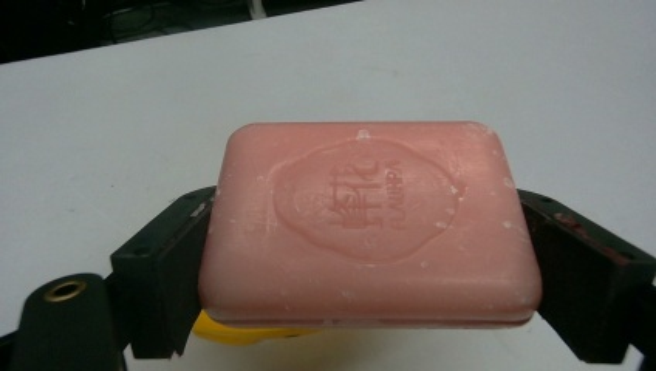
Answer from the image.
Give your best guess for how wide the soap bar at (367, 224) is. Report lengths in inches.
1.9
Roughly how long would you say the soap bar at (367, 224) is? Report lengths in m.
0.072
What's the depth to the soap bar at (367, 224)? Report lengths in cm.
7.5
